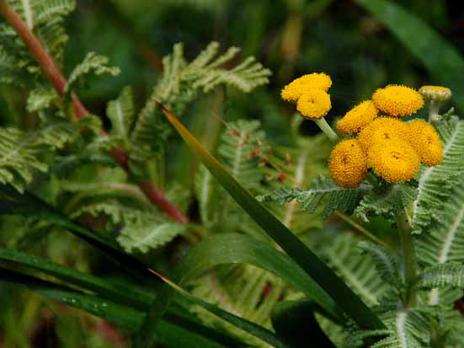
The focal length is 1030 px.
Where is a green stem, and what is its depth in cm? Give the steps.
Pixel: (408, 253)
Opposite edges: (403, 208), (413, 306)
Apparent span = √((413 − 403)² + (306 − 208)²) = 99 px
Physical span ≈ 2.2 cm
Depth = focal length × physical span ÷ apparent span = 1030 × 2.2 ÷ 99 = 22.9 cm
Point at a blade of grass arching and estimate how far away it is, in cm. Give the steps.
Pixel: (284, 236)
Opposite edges: (162, 108), (375, 327)
Apparent span = √((375 − 162)² + (327 − 108)²) = 305 px
Physical span ≈ 6.5 cm
Depth = focal length × physical span ÷ apparent span = 1030 × 6.5 ÷ 305 = 22.0 cm
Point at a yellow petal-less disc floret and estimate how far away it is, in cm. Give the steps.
Pixel: (393, 160)
Opposite edges: (368, 153), (418, 167)
Apparent span = √((418 − 368)² + (167 − 153)²) = 52 px
Physical span ≈ 1.0 cm
Depth = focal length × physical span ÷ apparent span = 1030 × 1.0 ÷ 52 = 19.8 cm
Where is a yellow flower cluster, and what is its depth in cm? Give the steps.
Pixel: (386, 138)
Opposite edges: (331, 174), (449, 92)
Apparent span = √((449 − 331)² + (174 − 92)²) = 144 px
Physical span ≈ 2.9 cm
Depth = focal length × physical span ÷ apparent span = 1030 × 2.9 ÷ 144 = 20.7 cm
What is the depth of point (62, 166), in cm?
27.3
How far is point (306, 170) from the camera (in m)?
0.303
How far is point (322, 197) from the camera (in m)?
0.223
